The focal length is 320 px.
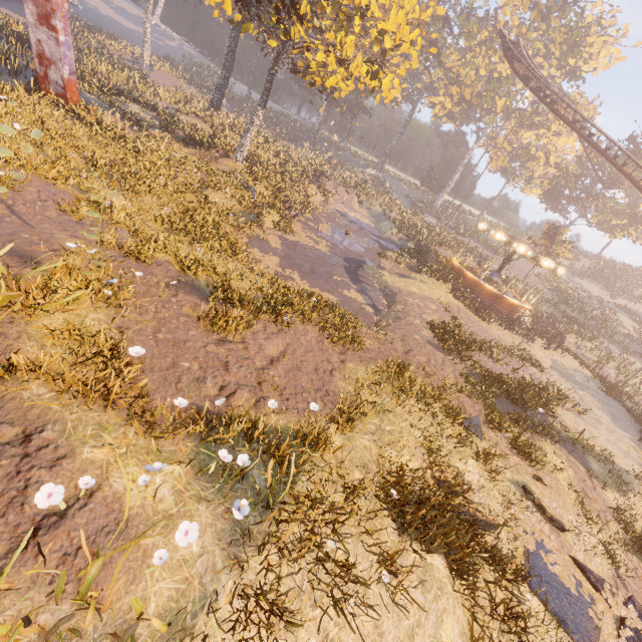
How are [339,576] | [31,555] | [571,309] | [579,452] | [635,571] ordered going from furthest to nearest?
1. [571,309]
2. [579,452]
3. [635,571]
4. [339,576]
5. [31,555]

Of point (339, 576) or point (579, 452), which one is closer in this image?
point (339, 576)

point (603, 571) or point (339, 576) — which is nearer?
point (339, 576)

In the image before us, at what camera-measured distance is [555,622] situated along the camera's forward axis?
19.5 ft

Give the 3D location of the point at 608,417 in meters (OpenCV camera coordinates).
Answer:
(15.22, 5.13, 17.00)

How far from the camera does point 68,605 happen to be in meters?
3.06

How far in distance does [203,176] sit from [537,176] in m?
64.5

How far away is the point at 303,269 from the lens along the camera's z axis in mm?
15227

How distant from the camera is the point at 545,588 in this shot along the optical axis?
6.14 metres

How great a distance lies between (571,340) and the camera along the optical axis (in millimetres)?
29141

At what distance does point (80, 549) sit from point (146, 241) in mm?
8313

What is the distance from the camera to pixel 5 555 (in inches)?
123

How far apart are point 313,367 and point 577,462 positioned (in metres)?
9.86

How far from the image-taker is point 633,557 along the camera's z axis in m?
8.57

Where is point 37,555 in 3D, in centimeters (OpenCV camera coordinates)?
(-284, 234, 321)

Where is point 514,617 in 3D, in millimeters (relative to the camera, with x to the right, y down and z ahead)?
(3299, 5064, 5484)

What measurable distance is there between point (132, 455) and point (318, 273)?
12.3m

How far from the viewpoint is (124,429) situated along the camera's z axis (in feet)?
15.3

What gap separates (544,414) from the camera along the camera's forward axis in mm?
13016

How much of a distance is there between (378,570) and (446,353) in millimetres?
9877

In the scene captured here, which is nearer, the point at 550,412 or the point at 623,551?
the point at 623,551

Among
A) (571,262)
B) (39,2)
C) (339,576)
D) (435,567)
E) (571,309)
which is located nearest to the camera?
(339,576)

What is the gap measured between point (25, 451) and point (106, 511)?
1303 mm
